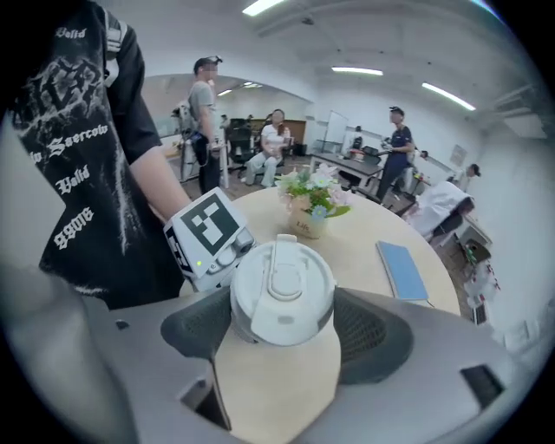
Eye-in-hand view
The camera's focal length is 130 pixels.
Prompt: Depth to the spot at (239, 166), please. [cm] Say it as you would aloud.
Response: two hundred ninety-six centimetres

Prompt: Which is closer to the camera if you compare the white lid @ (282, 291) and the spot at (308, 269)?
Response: the white lid @ (282, 291)

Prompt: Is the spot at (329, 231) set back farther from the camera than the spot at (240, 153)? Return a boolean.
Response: false

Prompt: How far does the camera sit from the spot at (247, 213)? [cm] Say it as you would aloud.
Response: forty-eight centimetres

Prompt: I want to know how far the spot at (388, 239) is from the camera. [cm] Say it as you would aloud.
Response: forty-three centimetres

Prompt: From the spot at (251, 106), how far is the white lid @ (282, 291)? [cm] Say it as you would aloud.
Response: five hundred thirty-seven centimetres

